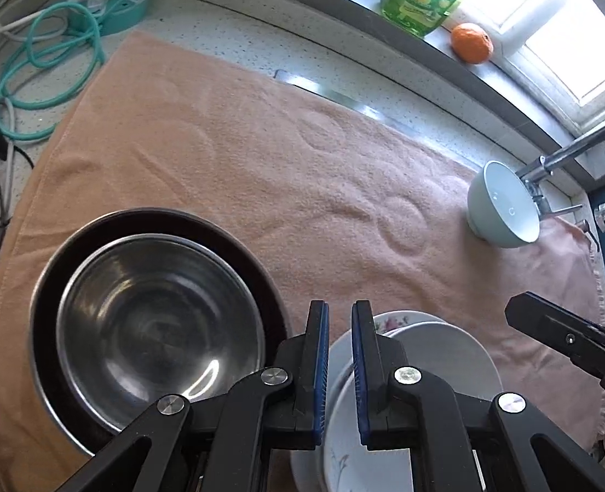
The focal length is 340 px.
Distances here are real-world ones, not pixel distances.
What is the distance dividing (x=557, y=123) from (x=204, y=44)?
73.6 centimetres

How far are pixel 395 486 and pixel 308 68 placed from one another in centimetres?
48.1

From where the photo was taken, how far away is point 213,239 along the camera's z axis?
0.594 ft

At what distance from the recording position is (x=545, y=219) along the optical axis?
0.43 m

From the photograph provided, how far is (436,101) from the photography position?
19.60 inches

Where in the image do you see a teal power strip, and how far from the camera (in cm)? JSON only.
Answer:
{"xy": [121, 4], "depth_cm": 29.3}

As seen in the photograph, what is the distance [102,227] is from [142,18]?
352mm

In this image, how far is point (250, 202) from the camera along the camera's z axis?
27.1cm

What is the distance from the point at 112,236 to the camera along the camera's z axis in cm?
15.9

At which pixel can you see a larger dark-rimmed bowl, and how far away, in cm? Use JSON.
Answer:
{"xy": [73, 242], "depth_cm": 14.8}

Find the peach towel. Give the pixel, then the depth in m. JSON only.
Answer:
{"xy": [264, 165], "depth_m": 0.289}

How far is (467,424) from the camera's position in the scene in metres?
0.06

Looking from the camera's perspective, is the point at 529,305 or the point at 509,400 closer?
the point at 509,400

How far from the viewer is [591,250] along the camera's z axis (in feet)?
1.71

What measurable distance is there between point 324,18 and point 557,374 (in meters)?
0.62

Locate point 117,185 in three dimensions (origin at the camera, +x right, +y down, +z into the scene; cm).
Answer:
(-14.6, -4.4, 23.2)

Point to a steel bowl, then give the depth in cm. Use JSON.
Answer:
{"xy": [155, 336], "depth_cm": 18.2}

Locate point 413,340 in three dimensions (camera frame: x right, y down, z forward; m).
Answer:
(0.083, 0.073, 0.240)

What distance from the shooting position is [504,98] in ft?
1.54

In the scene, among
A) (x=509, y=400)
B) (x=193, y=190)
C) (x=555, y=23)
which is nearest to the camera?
(x=509, y=400)

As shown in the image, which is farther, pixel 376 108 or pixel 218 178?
pixel 376 108
